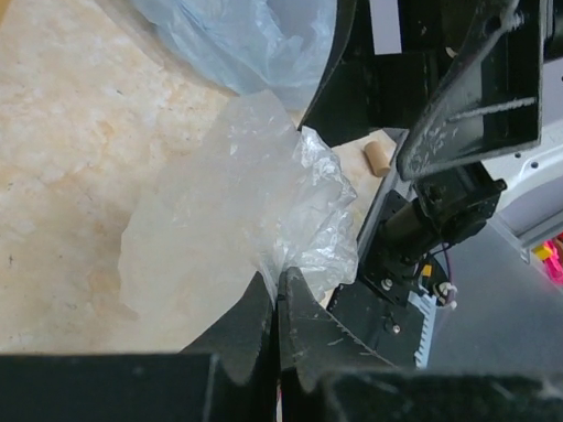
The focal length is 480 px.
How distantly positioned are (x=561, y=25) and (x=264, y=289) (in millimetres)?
286

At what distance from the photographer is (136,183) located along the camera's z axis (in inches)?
16.98

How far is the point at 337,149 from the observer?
0.682 m

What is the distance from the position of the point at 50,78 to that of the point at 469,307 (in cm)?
56.8

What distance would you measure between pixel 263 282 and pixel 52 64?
42.4cm

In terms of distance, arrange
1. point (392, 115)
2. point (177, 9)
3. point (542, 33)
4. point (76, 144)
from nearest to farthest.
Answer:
1. point (542, 33)
2. point (392, 115)
3. point (76, 144)
4. point (177, 9)

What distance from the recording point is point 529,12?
221mm

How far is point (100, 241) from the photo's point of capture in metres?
0.377

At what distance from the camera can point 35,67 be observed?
438mm

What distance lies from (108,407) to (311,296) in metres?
0.084

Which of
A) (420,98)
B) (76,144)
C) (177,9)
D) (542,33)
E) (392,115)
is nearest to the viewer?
(542,33)

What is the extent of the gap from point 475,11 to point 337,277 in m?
0.172

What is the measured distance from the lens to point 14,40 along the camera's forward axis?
442 millimetres

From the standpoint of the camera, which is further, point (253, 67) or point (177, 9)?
point (253, 67)

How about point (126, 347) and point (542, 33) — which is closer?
point (542, 33)

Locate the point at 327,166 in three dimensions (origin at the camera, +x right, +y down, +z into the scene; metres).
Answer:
(0.017, -0.017, 0.180)

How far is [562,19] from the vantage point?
0.971ft

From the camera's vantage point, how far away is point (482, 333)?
2.036ft

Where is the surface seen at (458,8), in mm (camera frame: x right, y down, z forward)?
(96, -109, 255)

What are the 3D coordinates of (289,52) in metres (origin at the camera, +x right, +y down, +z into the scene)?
(0.010, -0.201, 0.602)

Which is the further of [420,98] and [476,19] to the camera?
[420,98]

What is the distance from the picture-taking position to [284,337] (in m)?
0.089
